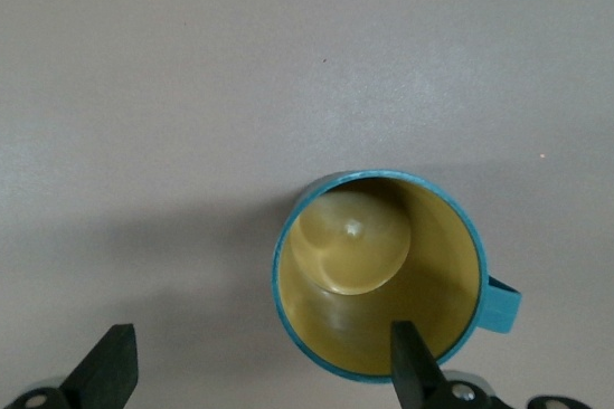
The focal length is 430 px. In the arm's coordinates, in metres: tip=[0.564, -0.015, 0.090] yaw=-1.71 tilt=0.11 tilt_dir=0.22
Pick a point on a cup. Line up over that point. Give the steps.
Cup: at (357, 238)
Going straight down, the gripper lands at: (279, 270)
Error right in the image ≈ 0.047 m
Error up in the image ≈ 0.019 m
Image right, in the arm's axes = (cos(yaw), sin(yaw)) = (cos(-1.71), sin(-1.71)) = (-0.139, -0.990)
Image up, in the arm's axes = (-sin(yaw), cos(yaw)) = (0.990, -0.139)
Move = error right × image right + error up × image up = 0.047 × (-0.139, -0.990) + 0.019 × (0.990, -0.139) = (0.012, -0.049) m
New position = tip + move = (0.564, -0.015) + (0.012, -0.049) = (0.576, -0.064) m
Length of the move = √(0.012² + (-0.049)²) = 0.050 m
Lined up to begin with (within 0.02 m)? 0.050 ≥ 0.02, so no
